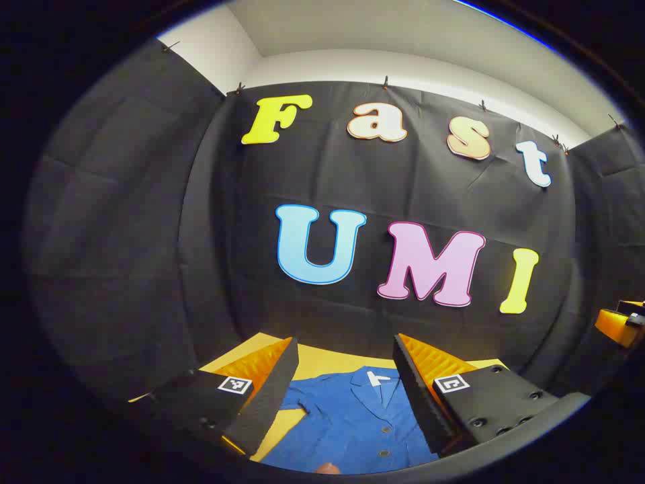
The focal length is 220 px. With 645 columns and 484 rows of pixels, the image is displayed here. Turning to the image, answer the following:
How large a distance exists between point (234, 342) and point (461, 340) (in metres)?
1.171

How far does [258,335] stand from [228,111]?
137.7 cm

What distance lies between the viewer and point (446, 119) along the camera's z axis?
2.244ft

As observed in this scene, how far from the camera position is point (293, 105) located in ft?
2.811

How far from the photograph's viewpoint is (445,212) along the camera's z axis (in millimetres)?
715

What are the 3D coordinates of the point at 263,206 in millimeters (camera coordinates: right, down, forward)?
(-263, -175, 909)

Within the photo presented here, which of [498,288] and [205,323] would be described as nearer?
[498,288]

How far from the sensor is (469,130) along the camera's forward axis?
0.661 meters

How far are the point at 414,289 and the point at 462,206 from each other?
0.418 metres

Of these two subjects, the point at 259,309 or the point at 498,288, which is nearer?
the point at 498,288

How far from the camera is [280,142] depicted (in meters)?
0.873

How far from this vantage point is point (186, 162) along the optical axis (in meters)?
0.818

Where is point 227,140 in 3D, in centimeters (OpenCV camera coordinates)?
(-51.1, -59.8, 93.4)

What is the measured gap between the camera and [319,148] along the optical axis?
2.732ft

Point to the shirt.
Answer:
(351, 420)

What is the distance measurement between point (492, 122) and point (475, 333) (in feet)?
3.695

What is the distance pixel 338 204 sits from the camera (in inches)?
32.46
